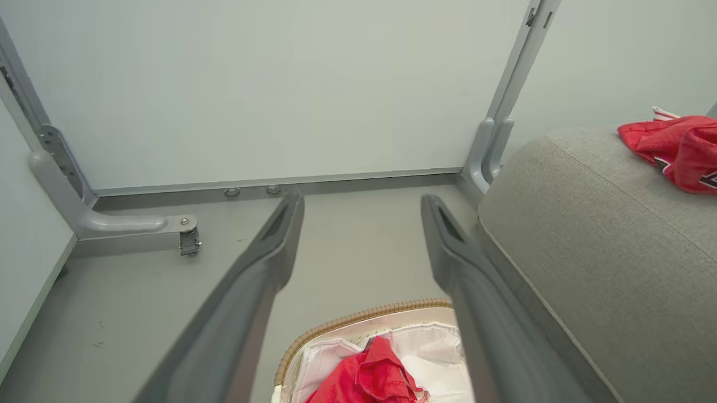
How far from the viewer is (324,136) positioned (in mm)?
734

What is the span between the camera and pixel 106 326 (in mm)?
514

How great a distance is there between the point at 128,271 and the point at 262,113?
45.8cm

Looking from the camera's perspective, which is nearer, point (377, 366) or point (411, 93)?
point (377, 366)

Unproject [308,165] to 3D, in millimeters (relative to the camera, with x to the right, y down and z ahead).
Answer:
(-132, -96, 778)

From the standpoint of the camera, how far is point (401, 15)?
1.984ft

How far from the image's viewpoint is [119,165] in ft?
2.126

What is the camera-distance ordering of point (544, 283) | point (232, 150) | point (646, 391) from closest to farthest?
point (646, 391) < point (544, 283) < point (232, 150)

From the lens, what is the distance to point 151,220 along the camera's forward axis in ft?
2.006

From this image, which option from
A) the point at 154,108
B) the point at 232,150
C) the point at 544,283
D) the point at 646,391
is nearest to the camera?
the point at 646,391

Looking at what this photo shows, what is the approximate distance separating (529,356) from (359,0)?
66.2 centimetres

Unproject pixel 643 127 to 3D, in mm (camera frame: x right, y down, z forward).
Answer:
(482, -126, 478)

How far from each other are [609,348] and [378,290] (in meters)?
0.403

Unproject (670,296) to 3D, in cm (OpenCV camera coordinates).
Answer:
(38.8, 11.8, 34.2)

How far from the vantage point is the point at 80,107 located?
55.3 cm

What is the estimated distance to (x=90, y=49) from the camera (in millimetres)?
501

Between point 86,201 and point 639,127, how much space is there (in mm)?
1138

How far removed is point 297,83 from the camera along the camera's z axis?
0.639 meters

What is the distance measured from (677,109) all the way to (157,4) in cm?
154.9

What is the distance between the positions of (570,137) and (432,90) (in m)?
0.327

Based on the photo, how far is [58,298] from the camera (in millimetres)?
540
